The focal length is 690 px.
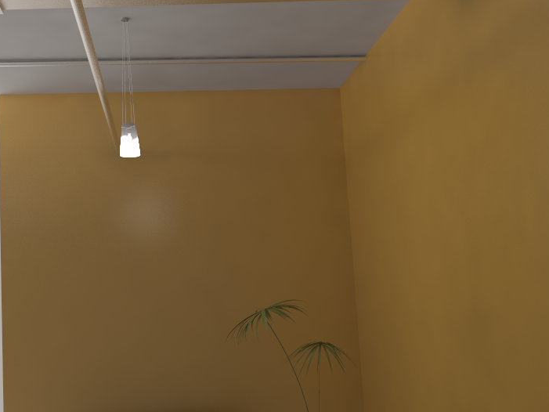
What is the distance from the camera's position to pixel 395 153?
6676 mm

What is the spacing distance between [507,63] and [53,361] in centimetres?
562

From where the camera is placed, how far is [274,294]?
807 cm

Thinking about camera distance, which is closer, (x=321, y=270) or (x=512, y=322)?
(x=512, y=322)

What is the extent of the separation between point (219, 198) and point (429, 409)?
3425 millimetres

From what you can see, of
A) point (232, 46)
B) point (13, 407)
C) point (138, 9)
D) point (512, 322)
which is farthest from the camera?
point (13, 407)

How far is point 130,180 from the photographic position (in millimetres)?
8002

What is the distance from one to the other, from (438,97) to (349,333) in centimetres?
346

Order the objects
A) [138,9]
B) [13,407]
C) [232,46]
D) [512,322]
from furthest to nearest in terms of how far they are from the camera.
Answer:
[13,407] > [232,46] > [138,9] > [512,322]

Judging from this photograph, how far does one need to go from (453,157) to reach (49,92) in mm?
4815

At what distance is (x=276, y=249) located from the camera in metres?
8.16

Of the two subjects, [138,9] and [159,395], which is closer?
[138,9]

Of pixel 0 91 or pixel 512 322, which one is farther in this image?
pixel 0 91

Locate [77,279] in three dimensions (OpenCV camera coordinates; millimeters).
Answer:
(-2230, 827, 7745)

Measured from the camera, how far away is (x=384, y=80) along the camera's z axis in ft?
22.7

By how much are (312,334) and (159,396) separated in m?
1.88

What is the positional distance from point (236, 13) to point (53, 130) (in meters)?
2.94

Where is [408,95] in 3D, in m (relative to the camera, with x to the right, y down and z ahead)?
(1.20, -0.99, 6.30)

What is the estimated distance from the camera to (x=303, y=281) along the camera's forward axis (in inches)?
321

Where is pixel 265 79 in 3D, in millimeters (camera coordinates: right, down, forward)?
(-102, -1458, 8057)

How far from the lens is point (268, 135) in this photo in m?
8.34

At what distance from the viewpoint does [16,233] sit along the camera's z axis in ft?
25.3

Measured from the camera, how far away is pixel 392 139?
22.1 ft
